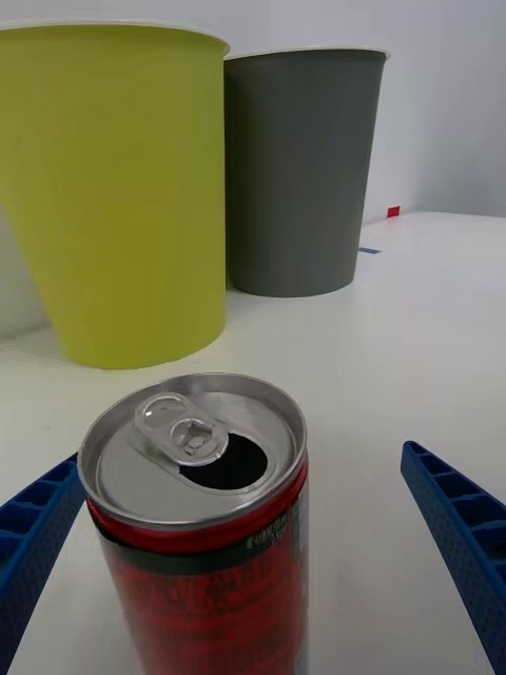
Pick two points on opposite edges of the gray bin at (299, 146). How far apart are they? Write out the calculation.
Physical size ≈ 22.5 cm
Edge pixels: (305, 50), (305, 295)
Size in the image = 295 − 50 = 245 px
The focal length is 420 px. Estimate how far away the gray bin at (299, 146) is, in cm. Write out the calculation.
Distance from the camera = focal length × physical size / size in the image = 420 × 22.5 / 245 = 38.6 cm
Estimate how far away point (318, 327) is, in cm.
38.9
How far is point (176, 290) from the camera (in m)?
0.323
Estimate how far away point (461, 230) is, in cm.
68.4
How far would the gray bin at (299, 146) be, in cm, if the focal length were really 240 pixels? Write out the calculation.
Distance from the camera = focal length × physical size / size in the image = 240 × 22.5 / 245 = 22.0 cm
